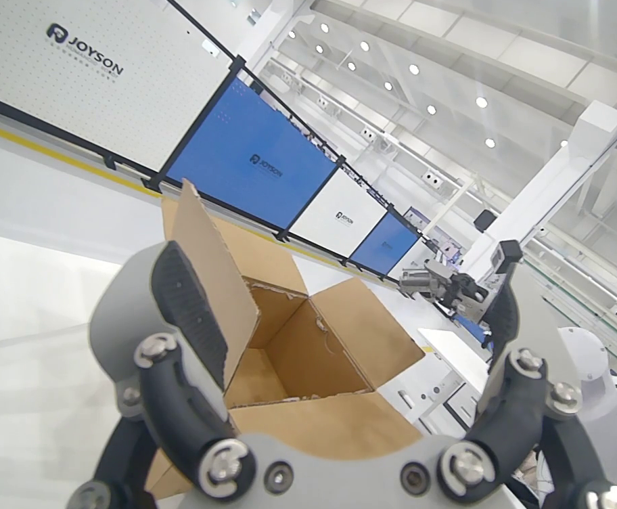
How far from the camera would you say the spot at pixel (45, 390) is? I'd estimate 0.38 metres.
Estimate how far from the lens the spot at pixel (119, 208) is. That's 2.12 metres.
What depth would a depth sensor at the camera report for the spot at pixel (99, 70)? It's about 2.00 metres away.
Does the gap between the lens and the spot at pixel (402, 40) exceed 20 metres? no
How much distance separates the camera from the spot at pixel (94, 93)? Its depth is about 2.06 metres.
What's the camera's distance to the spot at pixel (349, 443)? About 0.36 metres.
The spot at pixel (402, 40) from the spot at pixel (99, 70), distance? Straight line: 8.77 metres.
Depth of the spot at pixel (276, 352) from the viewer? The depth is 0.69 metres.
